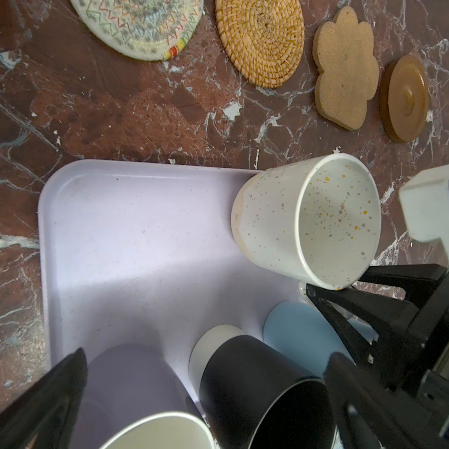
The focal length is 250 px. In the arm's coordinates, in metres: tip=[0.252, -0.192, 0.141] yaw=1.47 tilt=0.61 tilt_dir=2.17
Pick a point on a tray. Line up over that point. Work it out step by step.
Tray: pixel (147, 273)
Where the gripper would land: (128, 276)
Error right in the image ≈ 0.017 m
Error up in the image ≈ 0.001 m
Image right, in the arm's axes = (cos(yaw), sin(yaw)) = (cos(1.47), sin(1.47)) = (0.101, 0.995)
Image up, in the arm's axes = (-sin(yaw), cos(yaw)) = (-0.995, 0.101)
Move = error right × image right + error up × image up = 0.017 × (0.101, 0.995) + 0.001 × (-0.995, 0.101) = (0.001, 0.017) m
New position = tip + move = (0.252, -0.192) + (0.001, 0.017) = (0.253, -0.175) m
Length of the move = √(0.001² + 0.017²) = 0.017 m
Lined up to begin with (within 0.02 m)? 0.017 < 0.02, so yes
